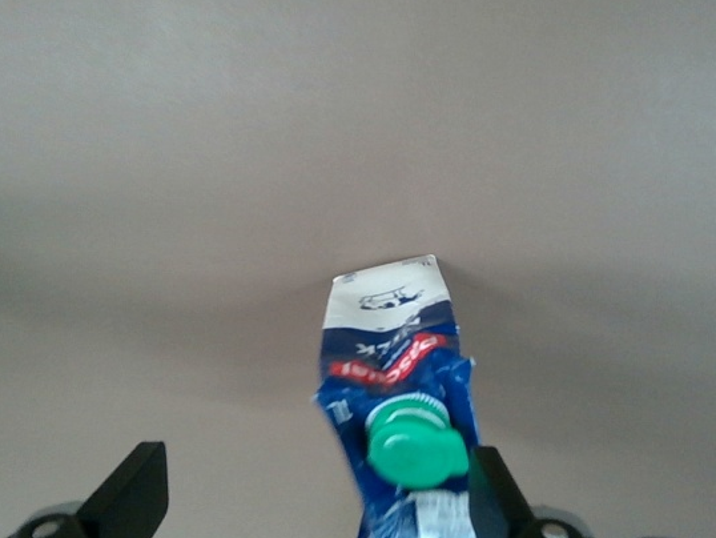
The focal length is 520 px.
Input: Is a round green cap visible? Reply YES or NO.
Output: YES
